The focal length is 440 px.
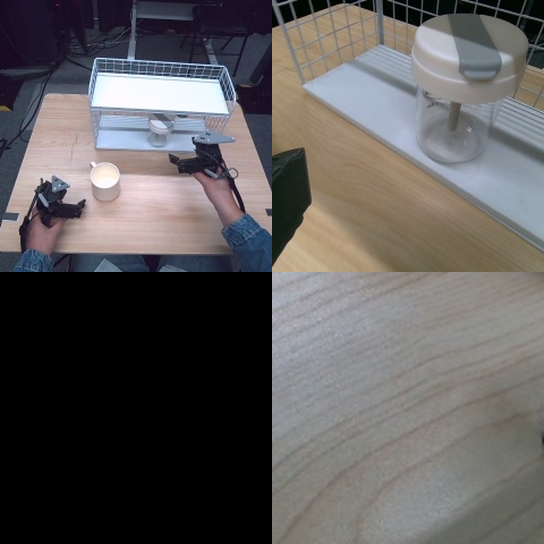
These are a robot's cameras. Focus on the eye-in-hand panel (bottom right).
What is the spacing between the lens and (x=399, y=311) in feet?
0.361

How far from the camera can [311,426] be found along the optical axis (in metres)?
0.096

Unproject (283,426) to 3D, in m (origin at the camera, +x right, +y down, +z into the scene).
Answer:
(-0.028, 0.004, 0.094)

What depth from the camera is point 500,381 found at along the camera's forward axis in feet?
0.362

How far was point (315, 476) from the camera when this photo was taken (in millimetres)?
93

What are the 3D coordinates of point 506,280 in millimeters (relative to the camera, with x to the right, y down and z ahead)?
(25, -33, 120)

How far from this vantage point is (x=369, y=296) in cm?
10.9

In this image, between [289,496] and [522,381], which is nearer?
[289,496]

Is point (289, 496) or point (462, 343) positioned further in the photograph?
point (462, 343)

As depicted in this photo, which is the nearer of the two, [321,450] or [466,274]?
[321,450]

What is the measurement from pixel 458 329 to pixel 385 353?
2.0 centimetres

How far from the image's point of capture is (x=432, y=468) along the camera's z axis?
10.0 centimetres

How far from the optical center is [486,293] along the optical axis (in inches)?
4.63

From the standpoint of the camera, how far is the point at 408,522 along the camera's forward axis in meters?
0.095

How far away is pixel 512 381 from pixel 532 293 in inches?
1.03

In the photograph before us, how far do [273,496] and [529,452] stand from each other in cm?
5.7

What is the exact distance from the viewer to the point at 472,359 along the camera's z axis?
0.110 m

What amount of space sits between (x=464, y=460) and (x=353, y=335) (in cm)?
3.8

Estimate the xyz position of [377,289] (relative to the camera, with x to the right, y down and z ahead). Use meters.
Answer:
(-0.008, -0.030, 0.110)
